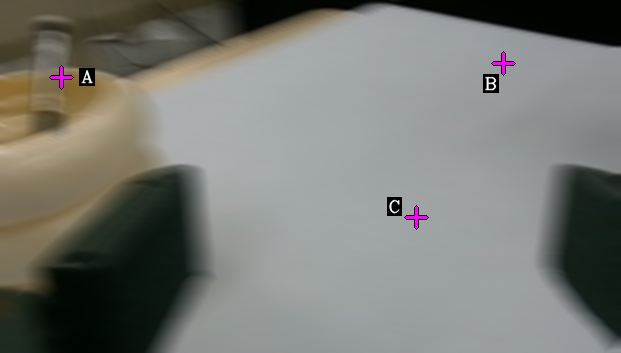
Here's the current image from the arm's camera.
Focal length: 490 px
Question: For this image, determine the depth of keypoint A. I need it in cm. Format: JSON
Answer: {"value_cm": 24.9}

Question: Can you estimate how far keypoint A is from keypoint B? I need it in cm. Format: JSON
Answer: {"value_cm": 40.0}

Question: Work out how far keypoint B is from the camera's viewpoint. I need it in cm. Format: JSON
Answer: {"value_cm": 47.7}

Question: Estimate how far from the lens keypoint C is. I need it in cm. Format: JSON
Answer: {"value_cm": 28.6}

